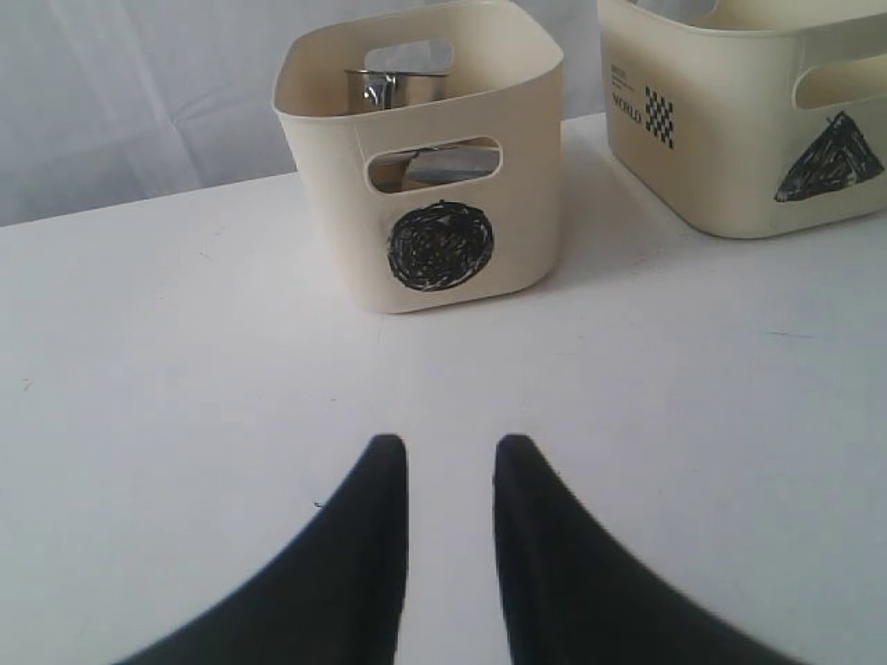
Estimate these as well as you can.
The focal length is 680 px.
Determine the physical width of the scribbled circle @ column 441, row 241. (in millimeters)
73 mm
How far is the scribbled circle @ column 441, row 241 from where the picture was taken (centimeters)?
45.6 cm
